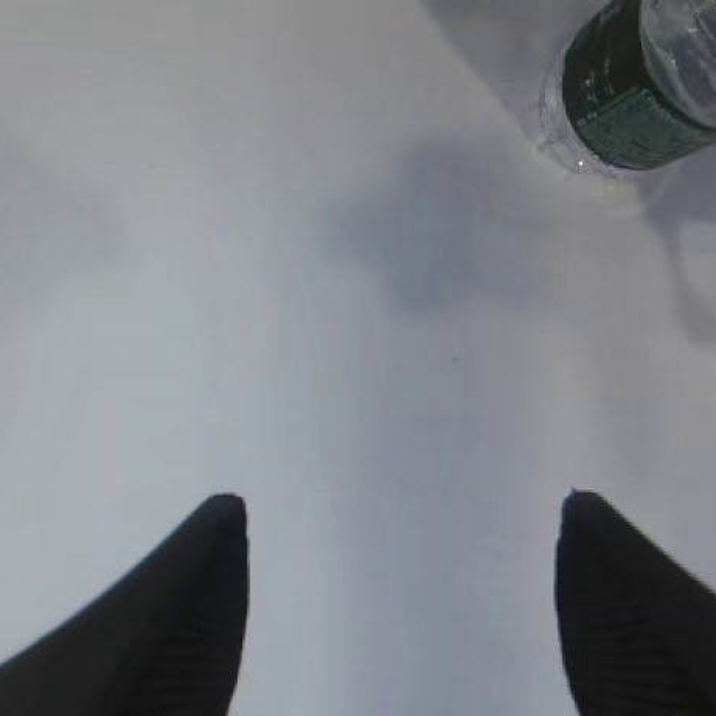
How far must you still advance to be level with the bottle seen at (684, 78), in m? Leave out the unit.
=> 0.143
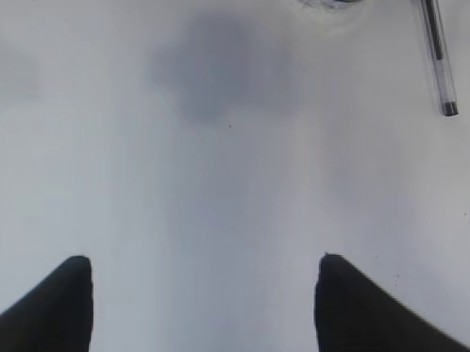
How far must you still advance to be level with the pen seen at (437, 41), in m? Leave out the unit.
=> 0.241
